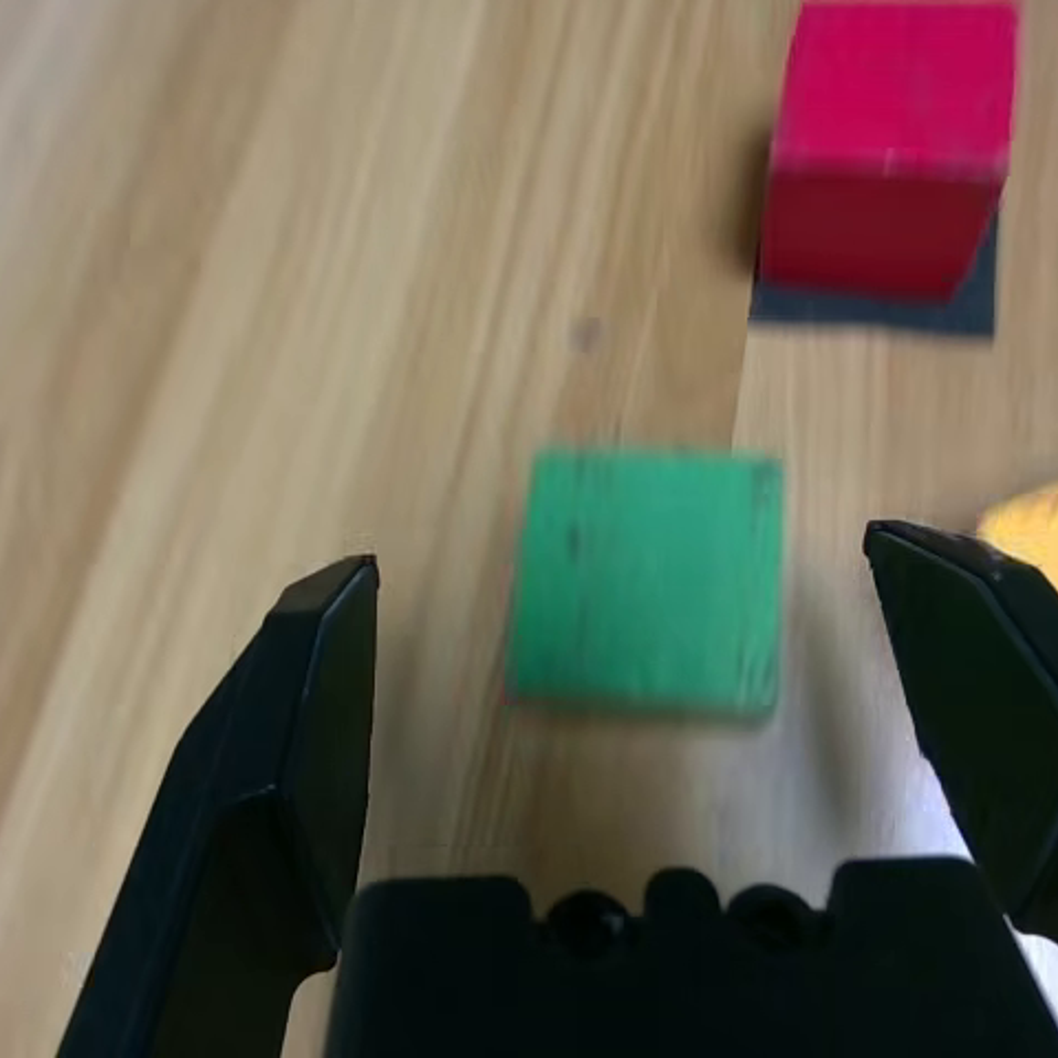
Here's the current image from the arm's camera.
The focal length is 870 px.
Q1. In this image, would the green block at (646, 594) be right or left of the red block at (887, 170)?
A1. left

Q2. Starting from the red block at (887, 170), which way in the image do you go to reach the green block at (646, 594): up or down?
A2. down

Q3. Is the width of the green block at (646, 594) smaller than 10 cm?
A3. yes

